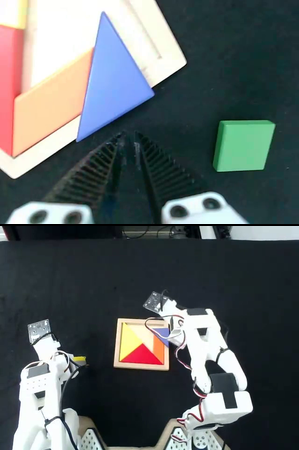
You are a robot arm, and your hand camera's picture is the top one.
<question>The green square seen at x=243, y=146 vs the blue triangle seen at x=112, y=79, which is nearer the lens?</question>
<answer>the blue triangle</answer>
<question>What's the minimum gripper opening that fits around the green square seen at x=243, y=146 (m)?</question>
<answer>roughly 0.037 meters</answer>
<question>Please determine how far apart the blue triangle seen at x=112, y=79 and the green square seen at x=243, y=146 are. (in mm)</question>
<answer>roughly 96 millimeters</answer>
